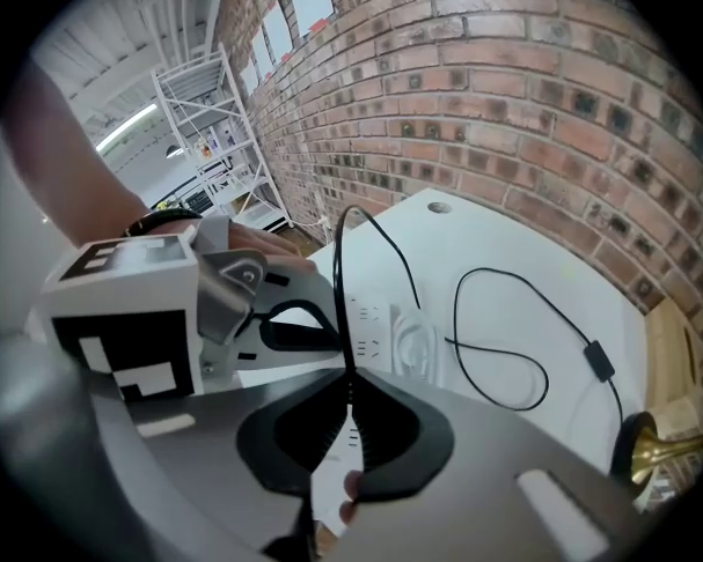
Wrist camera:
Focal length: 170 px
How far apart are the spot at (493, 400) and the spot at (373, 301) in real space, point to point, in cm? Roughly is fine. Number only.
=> 18
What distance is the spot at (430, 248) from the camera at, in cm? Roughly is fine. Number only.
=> 29
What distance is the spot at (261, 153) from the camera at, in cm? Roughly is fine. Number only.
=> 132
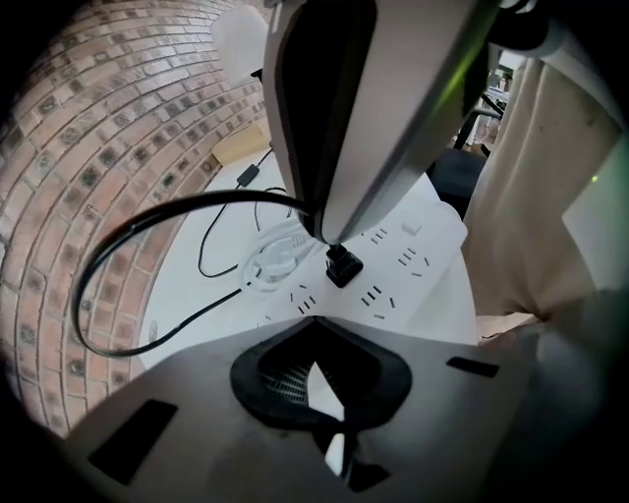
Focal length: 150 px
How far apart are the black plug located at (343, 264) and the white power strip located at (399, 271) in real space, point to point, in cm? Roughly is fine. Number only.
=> 4
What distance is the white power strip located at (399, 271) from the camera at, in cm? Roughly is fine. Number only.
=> 10
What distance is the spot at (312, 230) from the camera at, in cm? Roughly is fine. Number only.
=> 8
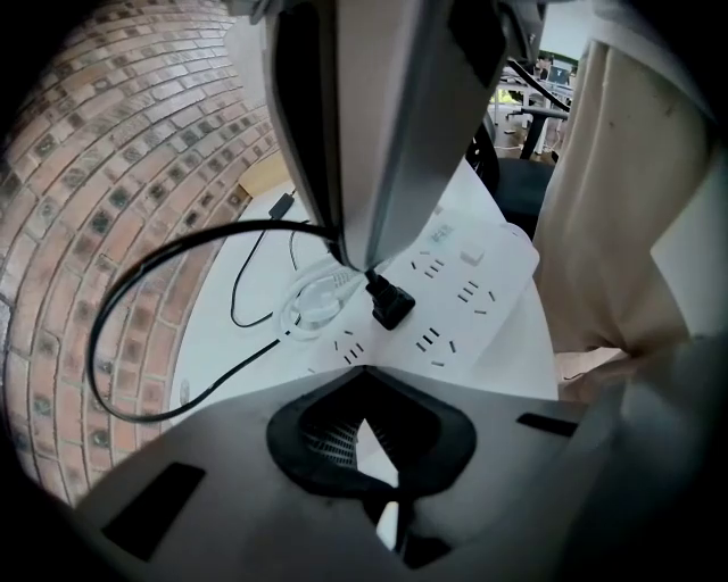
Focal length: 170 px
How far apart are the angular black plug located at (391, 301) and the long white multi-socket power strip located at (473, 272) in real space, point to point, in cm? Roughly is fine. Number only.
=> 6
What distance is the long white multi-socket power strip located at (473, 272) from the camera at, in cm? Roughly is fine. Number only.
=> 11
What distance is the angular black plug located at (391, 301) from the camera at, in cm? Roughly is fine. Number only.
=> 10
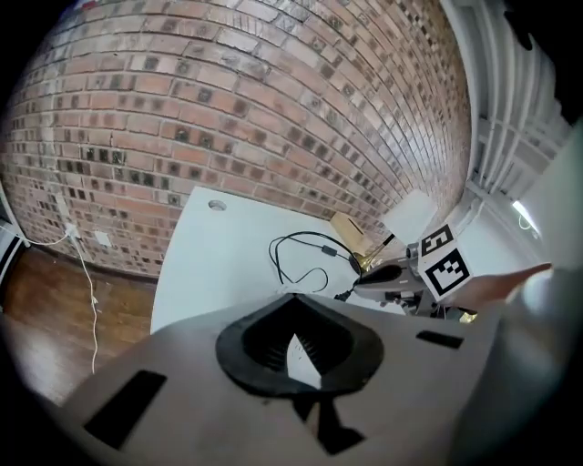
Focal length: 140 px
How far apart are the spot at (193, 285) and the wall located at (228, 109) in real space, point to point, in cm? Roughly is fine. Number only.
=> 45
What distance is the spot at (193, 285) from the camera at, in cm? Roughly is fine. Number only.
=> 21
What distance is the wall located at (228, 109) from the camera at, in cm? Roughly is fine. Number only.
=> 30
